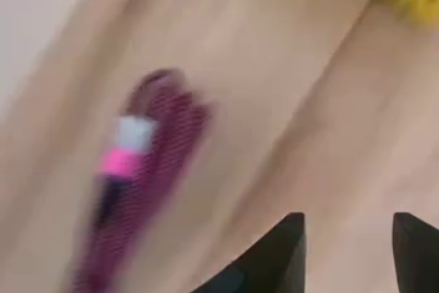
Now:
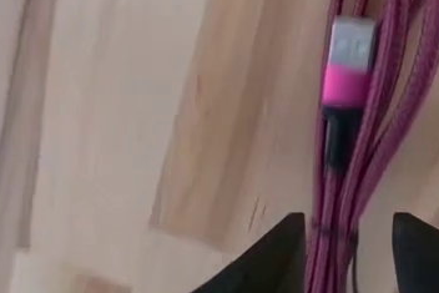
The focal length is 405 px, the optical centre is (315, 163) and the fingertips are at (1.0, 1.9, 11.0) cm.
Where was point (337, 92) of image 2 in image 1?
[116, 167]
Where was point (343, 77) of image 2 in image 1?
[123, 156]
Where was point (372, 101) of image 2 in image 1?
[137, 176]
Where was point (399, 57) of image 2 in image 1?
[165, 151]
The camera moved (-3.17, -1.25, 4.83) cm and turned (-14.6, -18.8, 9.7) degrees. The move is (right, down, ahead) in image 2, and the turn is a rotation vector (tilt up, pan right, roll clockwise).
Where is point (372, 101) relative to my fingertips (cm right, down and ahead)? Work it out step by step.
Same point in image 1: (137, 176)
Lens distortion: small
Without the rotation = (137, 176) rotated by (14.6, 18.8, -9.7) degrees = (274, 91)
Shift in x = 274 - 372 = -98 px
Pixels from centre = 274 - 315 = -41 px
Depth = (focal length * move right - pixels from centre * move ahead) / shift = (405 * (-3.17) - (-41) * 4.83) / (-98) = (-1283.85 - (-198.03)) / (-98) = -1085.82 / (-98) = 11.1 cm
Right of the camera = (x - centre x) * depth / focal length = (372 - 315) * 11.1 / 405 = 1.6 cm
Down from the camera = (y - centre y) * depth / focal length = (101 - 163) * 11.1 / 405 = -1.7 cm
Offset = (right, down, depth) - fingertips = (1.6, -1.7, 11.1) - (1.0, 1.9, 11.0) = (0.6, -3.6, 0.1) cm
Between the fingers? no
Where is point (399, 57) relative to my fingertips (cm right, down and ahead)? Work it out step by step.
Same point in image 1: (165, 151)
Lens distortion: small
Without the rotation = (165, 151) rotated by (14.6, 18.8, -9.7) degrees = (293, 63)
Shift in x = 293 - 399 = -106 px
Pixels from centre = 293 - 315 = -22 px
Depth = (focal length * move right - pixels from centre * move ahead) / shift = (405 * (-3.17) - (-22) * 4.83) / (-106) = (-1283.85 - (-106.26)) / (-106) = -1177.59 / (-106) = 11.1 cm
Right of the camera = (x - centre x) * depth / focal length = (399 - 315) * 11.1 / 405 = 2.3 cm
Down from the camera = (y - centre y) * depth / focal length = (57 - 163) * 11.1 / 405 = -2.9 cm
Offset = (right, down, depth) - fingertips = (2.3, -2.9, 11.1) - (1.0, 1.9, 11.0) = (1.3, -4.8, 0.1) cm
Between the fingers? no
